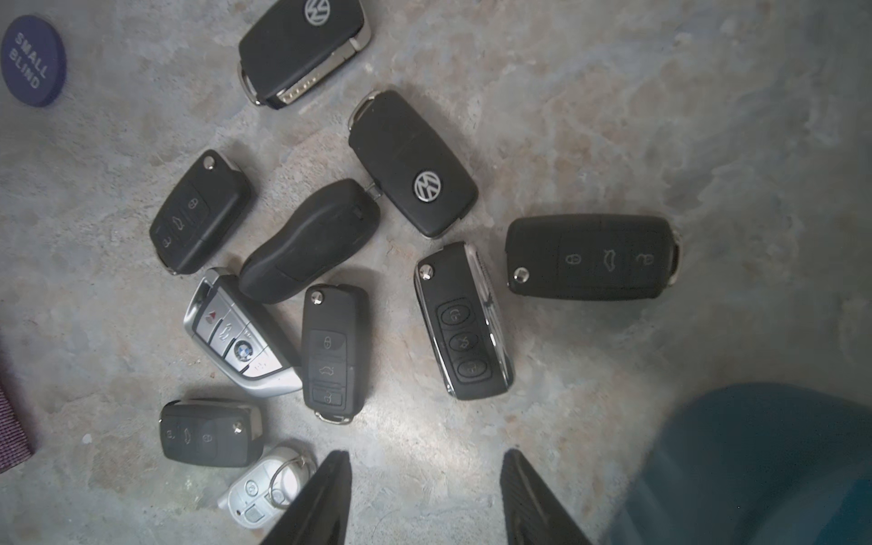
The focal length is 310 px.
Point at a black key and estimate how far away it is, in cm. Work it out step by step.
Pixel: (413, 167)
Opposite edges: (360, 105), (458, 219)
Apparent span = sqrt((458 - 360)^2 + (219 - 105)^2) = 150 px
Real span: about 7.2 cm
Depth = focal length * real span / apparent span = 310 * 7.2 / 150 = 14.9 cm
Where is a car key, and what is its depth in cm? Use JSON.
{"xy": [577, 256], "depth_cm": 12.9}
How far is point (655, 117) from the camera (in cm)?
13.6
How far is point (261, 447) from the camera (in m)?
0.186
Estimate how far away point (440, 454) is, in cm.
16.9
